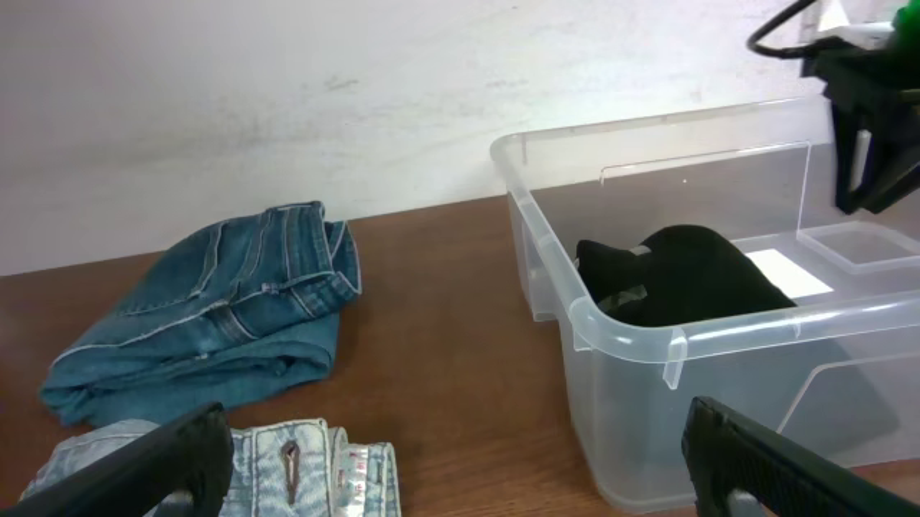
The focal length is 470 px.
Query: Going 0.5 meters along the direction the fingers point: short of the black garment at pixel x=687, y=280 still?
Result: No.
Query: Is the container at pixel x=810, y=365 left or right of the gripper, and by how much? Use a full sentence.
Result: To line the gripper up with the container, it needs to move 0.142 meters to the right.
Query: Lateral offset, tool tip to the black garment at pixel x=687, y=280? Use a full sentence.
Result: The side offset from the fingertips to the black garment at pixel x=687, y=280 works out to 0.153 meters to the right.
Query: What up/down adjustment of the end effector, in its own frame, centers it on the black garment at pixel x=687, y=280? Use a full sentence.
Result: For the arm to point straight at the black garment at pixel x=687, y=280, its up/down shift in the end effector's frame is 0.079 meters down.
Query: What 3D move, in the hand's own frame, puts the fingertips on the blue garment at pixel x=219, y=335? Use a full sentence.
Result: Measured from the fingertips in the gripper's frame, the blue garment at pixel x=219, y=335 lies 0.178 meters to the left, 0.128 meters down and 0.211 meters forward.
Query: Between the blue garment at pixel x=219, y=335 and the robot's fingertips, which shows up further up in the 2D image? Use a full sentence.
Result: In the 2D image, the blue garment at pixel x=219, y=335 appears further up.
